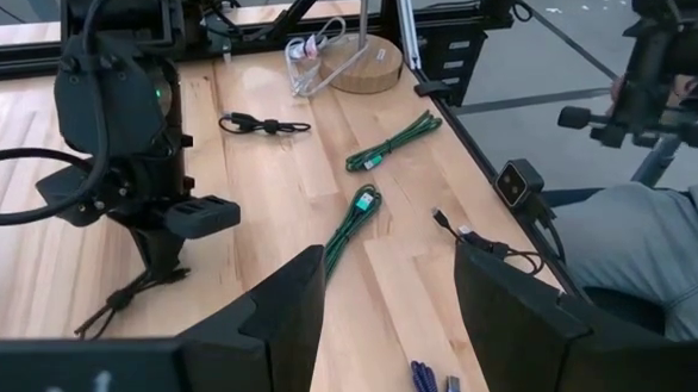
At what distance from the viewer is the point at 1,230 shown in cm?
42.8

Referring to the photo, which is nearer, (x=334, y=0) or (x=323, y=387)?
(x=323, y=387)

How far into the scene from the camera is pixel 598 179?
5.685 feet

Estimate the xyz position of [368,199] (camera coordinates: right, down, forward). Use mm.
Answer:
(23, 4, 453)

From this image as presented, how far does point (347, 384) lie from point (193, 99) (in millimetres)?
468

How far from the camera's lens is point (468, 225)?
46.2cm

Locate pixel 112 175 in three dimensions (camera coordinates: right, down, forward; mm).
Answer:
(-181, -16, 298)

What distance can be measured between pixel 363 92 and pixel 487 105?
162.9cm

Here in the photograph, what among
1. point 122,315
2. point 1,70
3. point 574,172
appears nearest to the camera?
point 122,315

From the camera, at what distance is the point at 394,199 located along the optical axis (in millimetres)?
483

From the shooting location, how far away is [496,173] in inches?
20.39

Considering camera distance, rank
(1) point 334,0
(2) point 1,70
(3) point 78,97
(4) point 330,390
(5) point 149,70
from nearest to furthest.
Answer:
(3) point 78,97, (5) point 149,70, (4) point 330,390, (2) point 1,70, (1) point 334,0

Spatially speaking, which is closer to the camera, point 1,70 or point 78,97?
point 78,97

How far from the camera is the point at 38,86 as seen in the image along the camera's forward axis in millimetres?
596

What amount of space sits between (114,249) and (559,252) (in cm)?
50.1

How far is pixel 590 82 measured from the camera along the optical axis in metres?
2.259

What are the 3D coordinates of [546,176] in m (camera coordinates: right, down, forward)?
(0.896, -0.087, 1.726)

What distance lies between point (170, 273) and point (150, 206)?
10.4cm

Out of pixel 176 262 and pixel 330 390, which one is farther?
pixel 176 262

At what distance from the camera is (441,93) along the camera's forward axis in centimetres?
63.2

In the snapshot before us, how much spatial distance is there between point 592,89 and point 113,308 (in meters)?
2.581

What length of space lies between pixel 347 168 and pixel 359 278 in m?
0.157

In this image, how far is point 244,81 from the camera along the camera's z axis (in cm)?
63.2
